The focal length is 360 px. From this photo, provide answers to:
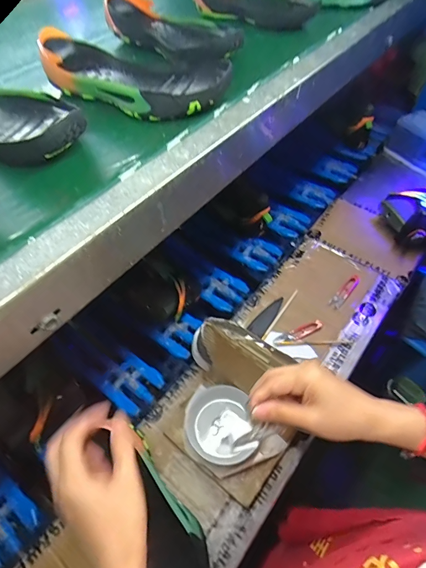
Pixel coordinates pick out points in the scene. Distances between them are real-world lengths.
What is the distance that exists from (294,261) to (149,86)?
18.19 inches

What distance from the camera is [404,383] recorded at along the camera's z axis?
3.317ft

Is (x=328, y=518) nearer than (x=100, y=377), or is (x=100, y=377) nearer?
(x=328, y=518)

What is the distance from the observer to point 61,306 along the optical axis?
354 mm

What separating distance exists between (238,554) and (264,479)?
10.1 cm

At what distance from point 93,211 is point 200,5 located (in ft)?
1.96

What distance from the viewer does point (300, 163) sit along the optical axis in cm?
102.5

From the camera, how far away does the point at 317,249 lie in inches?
31.80

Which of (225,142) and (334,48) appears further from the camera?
(334,48)

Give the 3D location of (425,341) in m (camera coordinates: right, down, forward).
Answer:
(0.532, 0.145, 0.897)

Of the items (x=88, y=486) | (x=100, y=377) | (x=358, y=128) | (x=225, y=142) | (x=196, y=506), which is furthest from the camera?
(x=358, y=128)

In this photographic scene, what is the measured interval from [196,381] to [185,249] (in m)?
0.33

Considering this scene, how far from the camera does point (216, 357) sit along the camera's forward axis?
0.55 meters

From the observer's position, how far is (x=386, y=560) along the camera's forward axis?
325 millimetres

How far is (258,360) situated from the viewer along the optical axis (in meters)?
0.47

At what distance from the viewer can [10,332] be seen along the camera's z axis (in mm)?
315

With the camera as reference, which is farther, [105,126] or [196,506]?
[196,506]

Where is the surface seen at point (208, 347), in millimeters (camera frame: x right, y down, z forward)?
(-7, 97, 546)

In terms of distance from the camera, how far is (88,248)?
340 mm

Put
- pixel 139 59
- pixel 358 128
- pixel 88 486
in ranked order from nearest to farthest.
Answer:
pixel 88 486 < pixel 139 59 < pixel 358 128

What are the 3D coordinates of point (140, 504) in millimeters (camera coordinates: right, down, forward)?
(-60, 180, 293)

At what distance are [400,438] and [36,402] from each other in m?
0.53

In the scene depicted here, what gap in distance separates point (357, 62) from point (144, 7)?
16.75 inches
